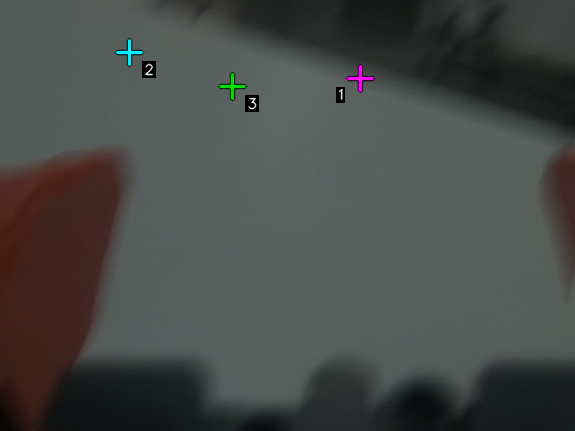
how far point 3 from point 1 They're about 15.0 cm apart.
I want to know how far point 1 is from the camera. I'd say 63.0 cm.
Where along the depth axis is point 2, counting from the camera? I'd estimate 58.4 cm.
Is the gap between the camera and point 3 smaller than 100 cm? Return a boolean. True
